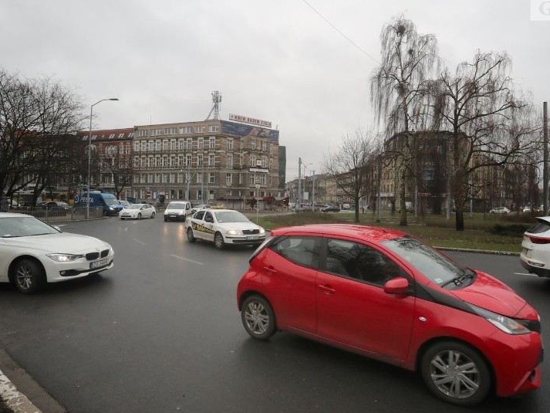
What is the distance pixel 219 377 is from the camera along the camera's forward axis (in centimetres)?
377

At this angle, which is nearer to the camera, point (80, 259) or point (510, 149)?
point (80, 259)

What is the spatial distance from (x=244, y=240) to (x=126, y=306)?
7.55 m

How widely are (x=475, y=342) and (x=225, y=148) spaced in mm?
79150

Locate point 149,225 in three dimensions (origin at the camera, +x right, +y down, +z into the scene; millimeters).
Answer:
(-9419, 1403, 27607)

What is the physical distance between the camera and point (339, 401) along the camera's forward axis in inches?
128

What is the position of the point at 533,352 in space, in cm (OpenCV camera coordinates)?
(225, 127, 300)

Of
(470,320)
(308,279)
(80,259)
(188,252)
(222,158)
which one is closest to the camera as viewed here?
(470,320)

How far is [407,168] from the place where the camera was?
2612 cm

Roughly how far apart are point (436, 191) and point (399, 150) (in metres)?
13.0

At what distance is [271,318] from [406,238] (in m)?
1.98

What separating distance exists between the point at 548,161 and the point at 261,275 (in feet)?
71.8

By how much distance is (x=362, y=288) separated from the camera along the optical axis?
373cm

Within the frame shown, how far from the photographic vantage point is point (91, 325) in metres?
5.40

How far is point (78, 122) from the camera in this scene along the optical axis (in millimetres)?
30903

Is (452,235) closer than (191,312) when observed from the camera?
No

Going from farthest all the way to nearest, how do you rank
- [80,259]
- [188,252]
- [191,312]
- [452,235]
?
[452,235], [188,252], [80,259], [191,312]

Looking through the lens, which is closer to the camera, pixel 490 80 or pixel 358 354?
pixel 358 354

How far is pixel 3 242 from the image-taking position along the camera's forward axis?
7138 mm

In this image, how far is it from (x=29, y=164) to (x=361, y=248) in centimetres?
3278

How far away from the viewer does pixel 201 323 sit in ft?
17.9

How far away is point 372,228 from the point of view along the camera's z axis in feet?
15.3

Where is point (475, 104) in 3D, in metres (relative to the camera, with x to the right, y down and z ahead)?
(12.55, -6.36, 21.84)
